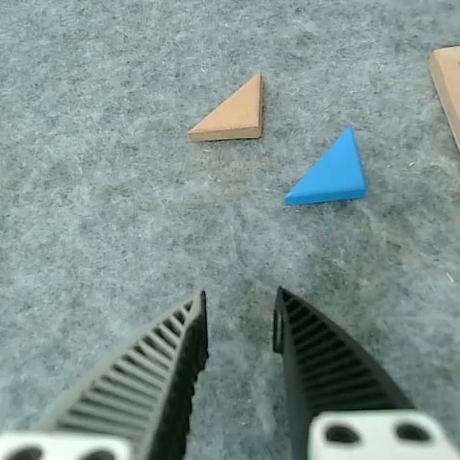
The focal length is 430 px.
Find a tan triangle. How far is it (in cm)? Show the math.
Location: (236, 119)
Opposite edges: (222, 102), (252, 137)
Size in the image = √((252 - 222)² + (137 - 102)²) = 46 px
True size ≈ 2.3 cm
Depth = focal length · true size / size in the image = 430 · 2.3 / 46 = 21.5 cm
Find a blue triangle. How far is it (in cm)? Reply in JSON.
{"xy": [335, 177], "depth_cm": 18.6}
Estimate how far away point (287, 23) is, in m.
0.244
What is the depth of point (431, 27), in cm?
23.3
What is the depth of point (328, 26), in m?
0.240
